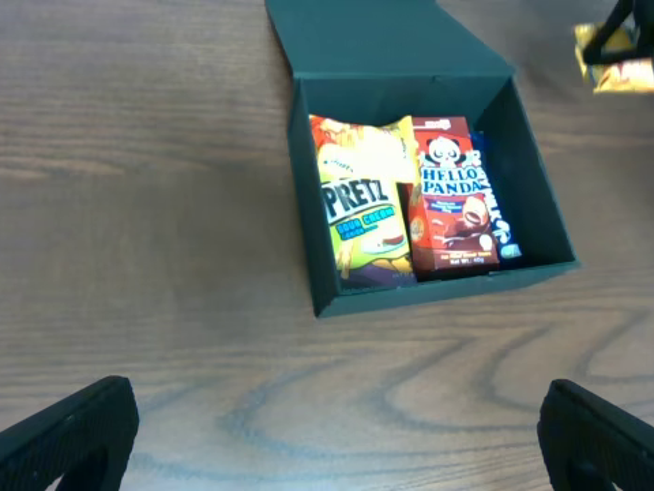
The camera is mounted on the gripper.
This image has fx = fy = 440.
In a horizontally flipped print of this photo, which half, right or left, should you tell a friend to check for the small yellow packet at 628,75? Left.
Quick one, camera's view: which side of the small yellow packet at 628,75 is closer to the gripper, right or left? Left.
